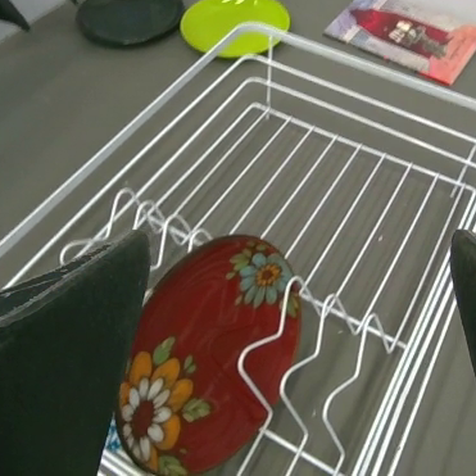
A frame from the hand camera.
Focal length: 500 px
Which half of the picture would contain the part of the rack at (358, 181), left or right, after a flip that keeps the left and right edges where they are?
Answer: right
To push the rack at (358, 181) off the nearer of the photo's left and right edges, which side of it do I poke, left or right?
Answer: left
